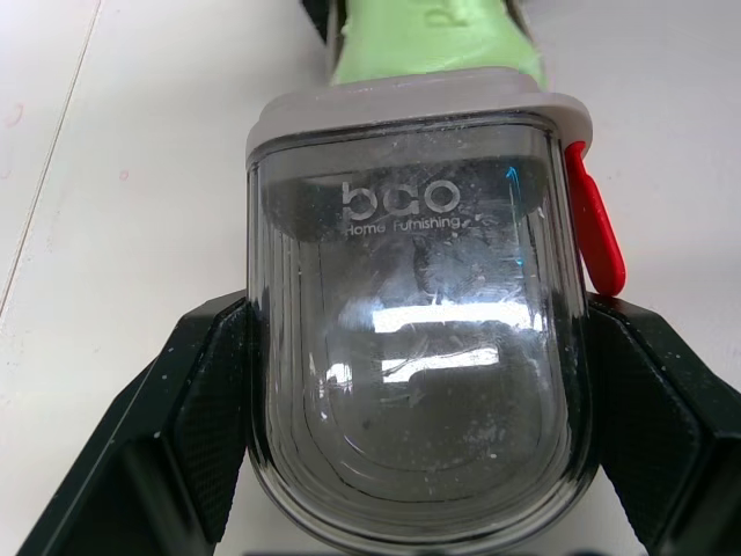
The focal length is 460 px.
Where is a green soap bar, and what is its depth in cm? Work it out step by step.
Position in the image: (395, 37)
Edges: (345, 40), (530, 43)
Size in the image = sqrt((530 - 345)**2 + (43 - 40)**2) = 185 px
Actual size ~ 4.2 cm
Distance from the camera = focal length * actual size / size in the image = 460 * 4.2 / 185 = 10.4 cm
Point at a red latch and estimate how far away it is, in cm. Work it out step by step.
Position in the image: (595, 236)
Edges: (566, 148), (614, 294)
Size in the image = sqrt((614 - 566)**2 + (294 - 148)**2) = 154 px
Actual size ~ 3.0 cm
Distance from the camera = focal length * actual size / size in the image = 460 * 3.0 / 154 = 9.0 cm
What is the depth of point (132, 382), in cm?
6.4
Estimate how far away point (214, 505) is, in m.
0.071
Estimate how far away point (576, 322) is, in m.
0.080
